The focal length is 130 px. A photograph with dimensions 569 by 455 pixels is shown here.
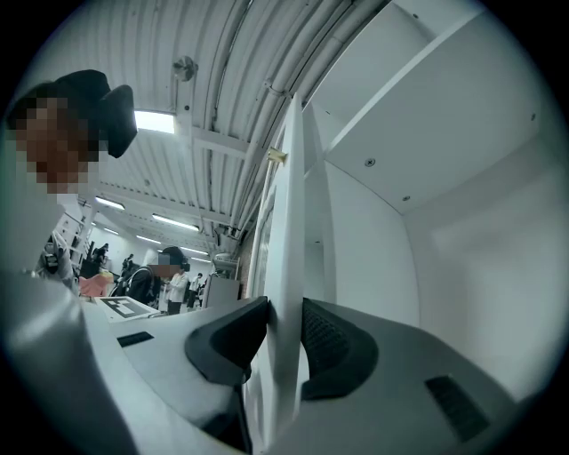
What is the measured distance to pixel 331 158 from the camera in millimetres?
167

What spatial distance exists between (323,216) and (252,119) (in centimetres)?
158.9

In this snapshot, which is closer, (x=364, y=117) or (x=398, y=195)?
(x=364, y=117)

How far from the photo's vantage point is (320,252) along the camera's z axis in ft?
1.487

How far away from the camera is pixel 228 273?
2836 millimetres

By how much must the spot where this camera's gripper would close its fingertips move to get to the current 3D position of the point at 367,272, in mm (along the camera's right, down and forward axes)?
(101, -6, 30)

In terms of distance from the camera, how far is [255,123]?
119.7cm

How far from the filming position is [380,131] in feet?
0.390

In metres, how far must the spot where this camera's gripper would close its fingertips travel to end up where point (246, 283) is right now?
2.084

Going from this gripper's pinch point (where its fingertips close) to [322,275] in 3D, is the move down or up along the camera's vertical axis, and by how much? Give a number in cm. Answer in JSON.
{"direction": "down", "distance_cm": 9.4}

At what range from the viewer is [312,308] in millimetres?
89

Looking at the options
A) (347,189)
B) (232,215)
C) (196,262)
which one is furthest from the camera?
(196,262)

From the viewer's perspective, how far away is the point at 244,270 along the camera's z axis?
7.578ft

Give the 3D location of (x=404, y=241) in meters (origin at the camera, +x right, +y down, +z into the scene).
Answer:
(0.241, 0.021, 0.218)

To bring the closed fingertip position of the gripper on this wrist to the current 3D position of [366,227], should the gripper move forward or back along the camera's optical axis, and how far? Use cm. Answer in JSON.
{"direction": "forward", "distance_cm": 5.5}

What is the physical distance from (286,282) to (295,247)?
28 millimetres

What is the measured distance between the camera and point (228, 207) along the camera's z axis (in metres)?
2.720

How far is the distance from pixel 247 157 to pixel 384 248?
53.76 inches

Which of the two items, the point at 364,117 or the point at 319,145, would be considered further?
the point at 319,145

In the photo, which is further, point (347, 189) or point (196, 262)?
point (196, 262)

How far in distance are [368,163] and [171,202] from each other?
3.625 meters

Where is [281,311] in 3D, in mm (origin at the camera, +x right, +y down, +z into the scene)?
(-3, 62, 95)

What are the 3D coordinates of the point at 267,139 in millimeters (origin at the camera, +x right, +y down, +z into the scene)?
(-210, -1059, 1387)

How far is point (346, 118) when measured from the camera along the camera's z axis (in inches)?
12.71

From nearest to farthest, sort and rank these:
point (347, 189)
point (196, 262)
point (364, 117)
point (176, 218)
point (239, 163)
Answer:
point (364, 117)
point (347, 189)
point (239, 163)
point (176, 218)
point (196, 262)

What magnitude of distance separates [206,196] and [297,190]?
2.803m

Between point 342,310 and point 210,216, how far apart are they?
3.264m
